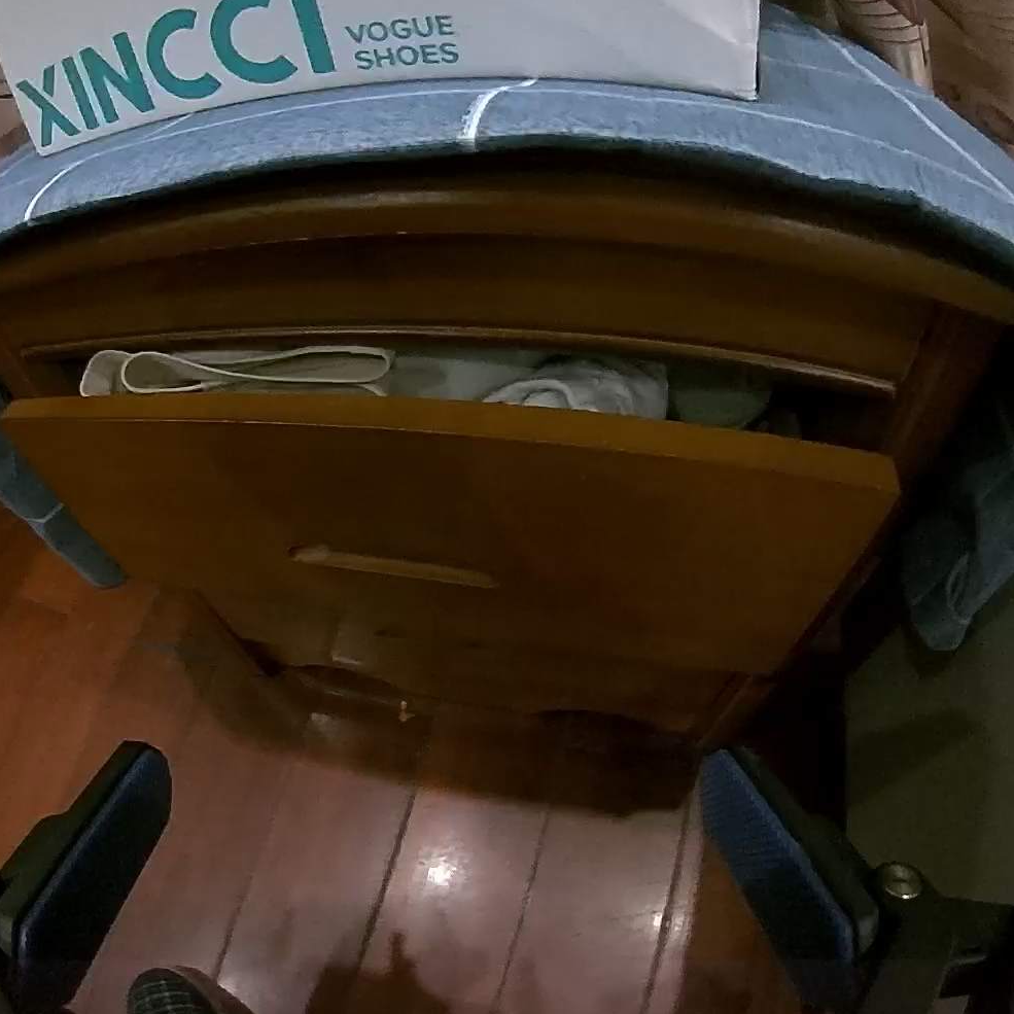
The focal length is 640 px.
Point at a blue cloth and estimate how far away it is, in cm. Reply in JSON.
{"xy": [647, 133], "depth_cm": 8.9}
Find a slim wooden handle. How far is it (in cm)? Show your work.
Location: (394, 570)
Opposite edges: (289, 550), (496, 584)
Size in the image = √((496 − 289)² + (584 − 550)²) = 210 px
Physical size ≈ 9.5 cm
Distance = focal length × physical size ÷ size in the image = 640 × 9.5 ÷ 210 = 29.0 cm
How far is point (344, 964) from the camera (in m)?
0.420
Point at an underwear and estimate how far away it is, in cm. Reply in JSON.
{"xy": [235, 372], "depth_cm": 22.7}
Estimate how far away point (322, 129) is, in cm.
10.7
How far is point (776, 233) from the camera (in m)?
0.105
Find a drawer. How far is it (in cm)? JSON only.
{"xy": [441, 524], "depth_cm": 23.4}
